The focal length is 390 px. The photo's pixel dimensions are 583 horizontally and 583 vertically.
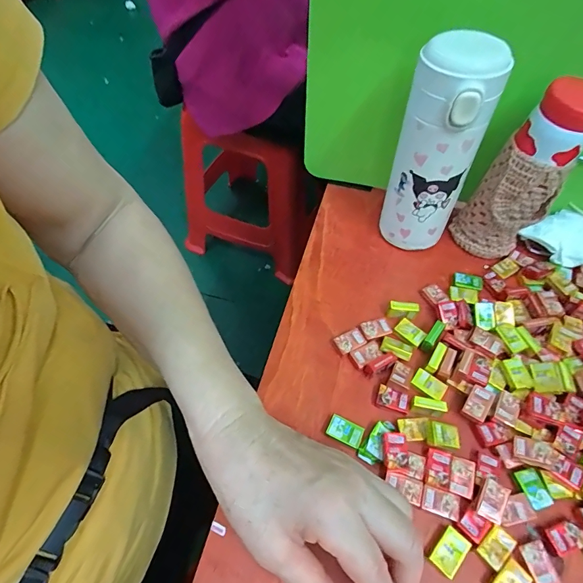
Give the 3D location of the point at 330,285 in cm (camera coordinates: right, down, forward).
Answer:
(3.7, -0.6, 37.6)

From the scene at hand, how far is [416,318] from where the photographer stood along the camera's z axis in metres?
0.347

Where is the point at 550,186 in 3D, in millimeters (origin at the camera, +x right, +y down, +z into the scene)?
(215, -87, 327)

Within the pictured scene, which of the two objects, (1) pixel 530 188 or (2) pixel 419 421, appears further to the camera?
(1) pixel 530 188

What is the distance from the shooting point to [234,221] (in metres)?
1.104

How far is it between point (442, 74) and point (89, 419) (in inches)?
13.19

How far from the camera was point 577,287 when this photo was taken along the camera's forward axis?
36.7 cm

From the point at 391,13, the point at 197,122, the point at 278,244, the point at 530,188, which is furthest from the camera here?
the point at 278,244

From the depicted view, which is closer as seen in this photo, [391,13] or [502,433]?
[391,13]

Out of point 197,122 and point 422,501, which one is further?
point 197,122

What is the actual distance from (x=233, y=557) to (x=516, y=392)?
23.8cm

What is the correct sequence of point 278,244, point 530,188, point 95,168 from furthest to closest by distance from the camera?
point 278,244 > point 530,188 > point 95,168

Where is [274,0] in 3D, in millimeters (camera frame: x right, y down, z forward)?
(-32, -527, 712)

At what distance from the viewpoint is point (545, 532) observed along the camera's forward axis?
262mm

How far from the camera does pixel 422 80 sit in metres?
0.284

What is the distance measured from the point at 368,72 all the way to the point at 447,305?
20.4 centimetres

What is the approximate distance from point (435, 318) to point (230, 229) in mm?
866

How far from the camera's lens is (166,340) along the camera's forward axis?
0.272 metres

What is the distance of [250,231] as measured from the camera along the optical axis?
111.2cm

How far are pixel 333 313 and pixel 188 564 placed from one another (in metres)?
0.307

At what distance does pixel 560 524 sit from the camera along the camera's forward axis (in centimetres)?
26.2

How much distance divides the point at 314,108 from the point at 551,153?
8.96 inches

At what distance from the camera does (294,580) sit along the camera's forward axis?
218 millimetres
